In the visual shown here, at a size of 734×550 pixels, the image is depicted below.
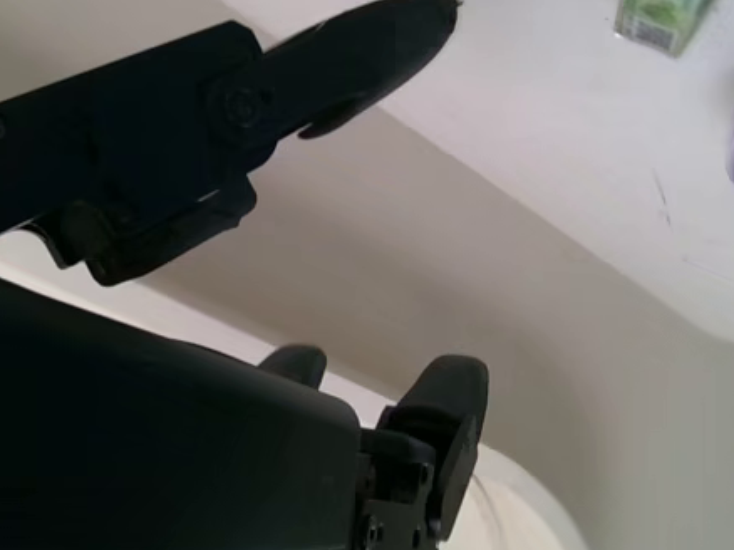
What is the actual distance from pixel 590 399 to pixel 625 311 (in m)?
0.11

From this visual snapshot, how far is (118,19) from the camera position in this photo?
54.5 cm

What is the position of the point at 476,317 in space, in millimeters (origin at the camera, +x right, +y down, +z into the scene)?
(120, 46, 747)

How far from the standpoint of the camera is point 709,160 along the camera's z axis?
15.74 inches

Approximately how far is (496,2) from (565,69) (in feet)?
0.20

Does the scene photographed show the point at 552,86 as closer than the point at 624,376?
Yes

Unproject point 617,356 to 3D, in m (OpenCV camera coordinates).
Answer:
(0.280, 0.090, 0.769)

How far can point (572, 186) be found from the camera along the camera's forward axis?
1.840ft

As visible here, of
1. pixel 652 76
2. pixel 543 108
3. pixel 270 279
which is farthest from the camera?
pixel 270 279

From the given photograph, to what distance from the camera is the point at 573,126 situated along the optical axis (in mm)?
446

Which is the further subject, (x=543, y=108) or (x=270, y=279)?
(x=270, y=279)

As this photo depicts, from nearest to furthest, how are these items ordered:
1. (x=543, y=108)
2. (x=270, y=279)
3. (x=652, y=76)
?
(x=652, y=76) → (x=543, y=108) → (x=270, y=279)

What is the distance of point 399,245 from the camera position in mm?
704

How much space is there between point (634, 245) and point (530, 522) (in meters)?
0.34

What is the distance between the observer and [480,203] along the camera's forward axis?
2.227 ft

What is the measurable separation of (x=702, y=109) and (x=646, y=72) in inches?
1.43

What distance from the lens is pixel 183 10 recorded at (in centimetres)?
55.5

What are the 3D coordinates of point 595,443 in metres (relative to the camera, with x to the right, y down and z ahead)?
(0.266, 0.196, 0.803)

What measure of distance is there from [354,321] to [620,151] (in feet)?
1.20

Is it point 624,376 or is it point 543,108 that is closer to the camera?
point 543,108

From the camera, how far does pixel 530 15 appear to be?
0.34m

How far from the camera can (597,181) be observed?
0.52 m

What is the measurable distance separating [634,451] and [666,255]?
0.30m
